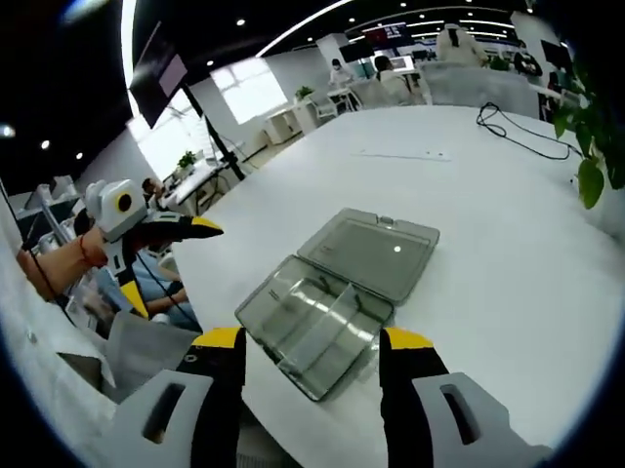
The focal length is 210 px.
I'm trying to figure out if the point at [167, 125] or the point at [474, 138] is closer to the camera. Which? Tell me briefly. The point at [474, 138], it seems.
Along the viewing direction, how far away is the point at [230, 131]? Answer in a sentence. It's 430.4 cm away.
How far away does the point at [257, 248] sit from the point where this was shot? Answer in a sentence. It's about 41.2 cm away.
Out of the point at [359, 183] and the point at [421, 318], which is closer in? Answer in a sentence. The point at [421, 318] is the nearer one.
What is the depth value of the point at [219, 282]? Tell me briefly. Close to 38.2 cm.
